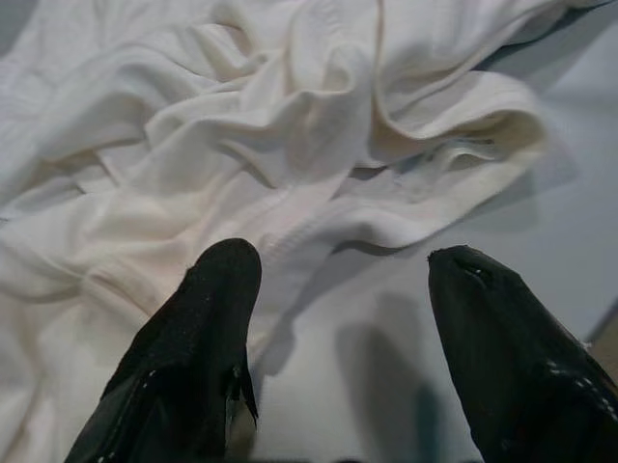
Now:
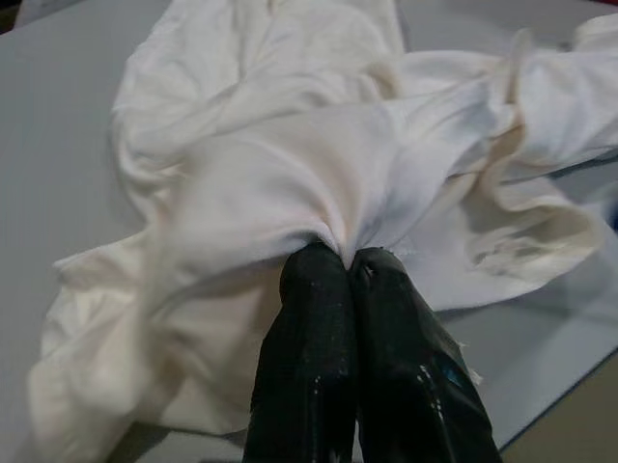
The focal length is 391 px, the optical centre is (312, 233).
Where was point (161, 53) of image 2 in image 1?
[20, 65]
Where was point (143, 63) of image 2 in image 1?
[0, 82]
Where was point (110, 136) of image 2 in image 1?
out of view
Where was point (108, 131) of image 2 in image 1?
out of view
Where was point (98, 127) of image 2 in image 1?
out of view
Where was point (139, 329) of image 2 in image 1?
out of view
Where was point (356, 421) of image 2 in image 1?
on the gripper
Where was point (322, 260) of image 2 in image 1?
on the gripper
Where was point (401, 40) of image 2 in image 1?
out of view
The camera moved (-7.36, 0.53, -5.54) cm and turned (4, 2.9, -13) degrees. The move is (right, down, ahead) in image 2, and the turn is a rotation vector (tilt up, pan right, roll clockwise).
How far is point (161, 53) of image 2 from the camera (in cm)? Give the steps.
In image 1: (20, 65)
Lens distortion: small
Corrected for the turn = (20, 65) rotated by (-4, -2.9, 13) degrees = (42, 28)
Shift in x = 42 - 161 = -119 px
Pixels from centre = 42 - 312 = -270 px
Depth = (focal length × move right - pixels from centre × move ahead) / shift = (391 × (-7.36) - (-270) × (-5.54)) / (-119) = (-2877.76 - 1495.8) / (-119) = -4373.56 / (-119) = 36.8 cm
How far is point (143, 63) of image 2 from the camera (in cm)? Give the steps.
In image 1: (0, 82)
Lens distortion: small
Corrected for the turn = (0, 82) rotated by (-4, -2.9, 13) degrees = (17, 39)
Shift in x = 17 - 143 = -126 px
Pixels from centre = 17 - 312 = -295 px
Depth = (focal length × move right - pixels from centre × move ahead) / shift = (391 × (-7.36) - (-295) × (-5.54)) / (-126) = (-2877.76 - 1634.3) / (-126) = -4512.06 / (-126) = 35.8 cm
